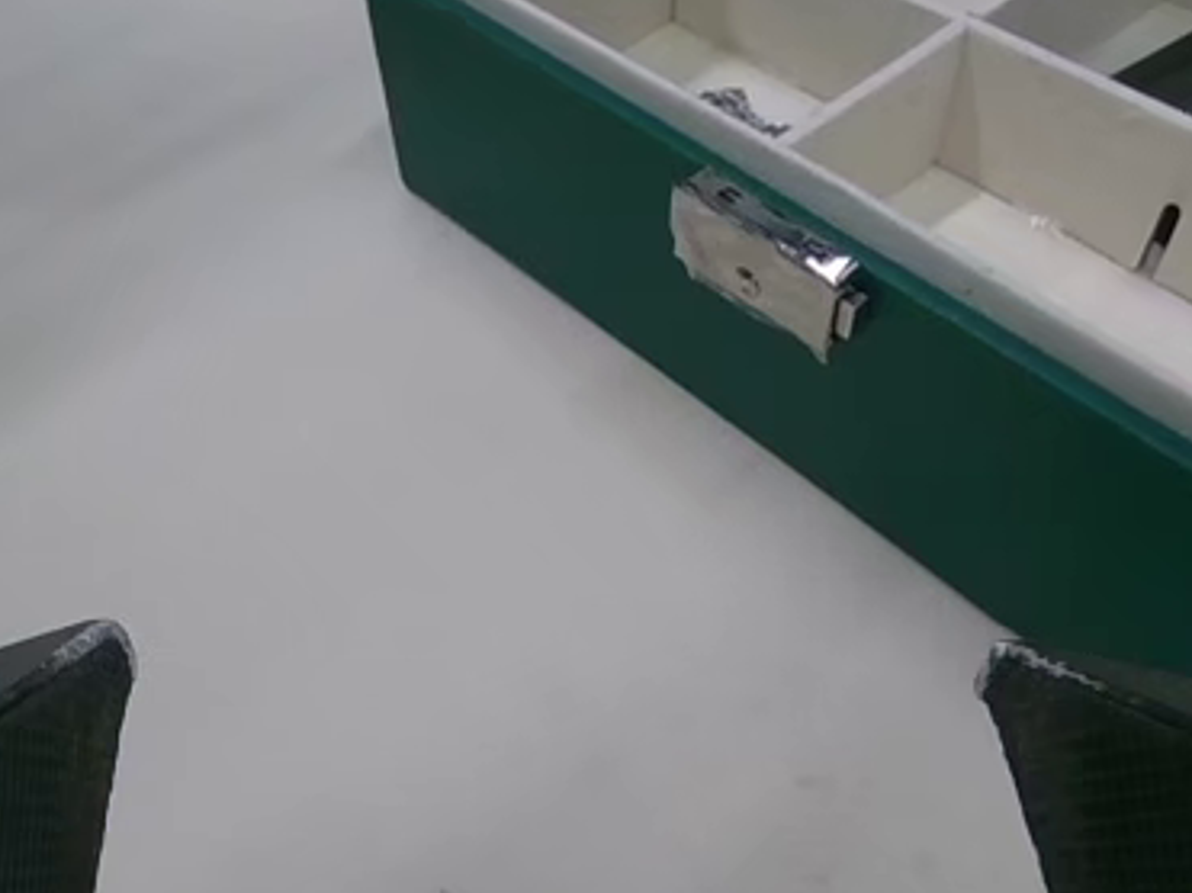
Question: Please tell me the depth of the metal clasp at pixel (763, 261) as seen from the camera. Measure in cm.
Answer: 19.7 centimeters

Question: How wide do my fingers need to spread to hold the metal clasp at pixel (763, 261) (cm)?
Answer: 1.5 centimeters

